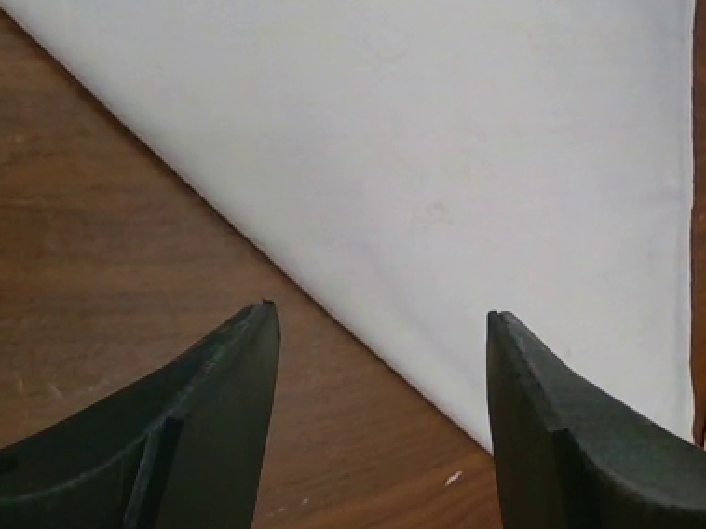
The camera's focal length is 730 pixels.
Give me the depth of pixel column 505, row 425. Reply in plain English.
Along the camera's viewing axis, pixel column 505, row 425 is 4.5 inches out.
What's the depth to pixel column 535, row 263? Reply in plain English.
Relative to the camera, pixel column 535, row 263 sits at a depth of 13.2 inches.
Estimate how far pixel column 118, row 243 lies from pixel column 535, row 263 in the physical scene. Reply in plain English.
The vector from pixel column 535, row 263 to pixel column 118, row 243 has a length of 7.3 inches.
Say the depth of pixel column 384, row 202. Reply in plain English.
Seen from the camera, pixel column 384, row 202 lies at a depth of 11.4 inches.
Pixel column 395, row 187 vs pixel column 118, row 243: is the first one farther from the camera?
yes
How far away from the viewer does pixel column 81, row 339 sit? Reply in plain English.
Measured from the camera, pixel column 81, row 339 is 9.5 inches away.
